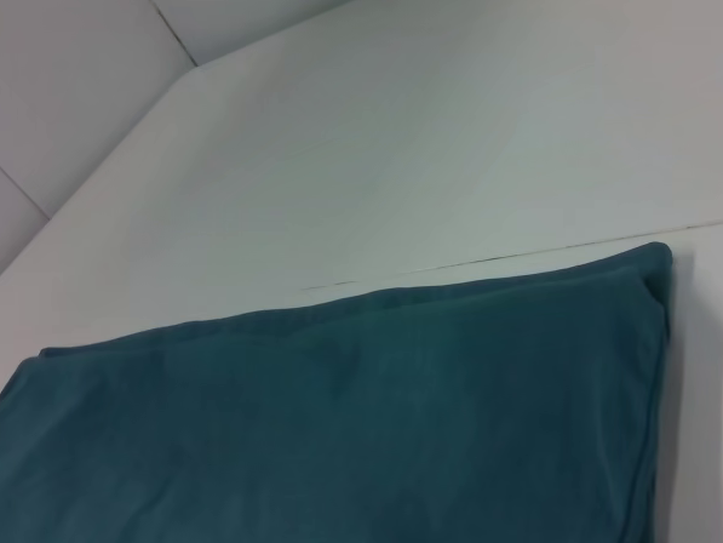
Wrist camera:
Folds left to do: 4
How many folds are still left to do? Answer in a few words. 4 folds
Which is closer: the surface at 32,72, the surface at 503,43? surface at 503,43
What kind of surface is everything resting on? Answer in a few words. A plain white surface with seams
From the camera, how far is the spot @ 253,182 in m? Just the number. 0.737
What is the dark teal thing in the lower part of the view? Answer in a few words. A folded piece of cloth
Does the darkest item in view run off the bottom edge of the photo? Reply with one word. Yes
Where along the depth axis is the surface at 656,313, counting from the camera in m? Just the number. 0.346
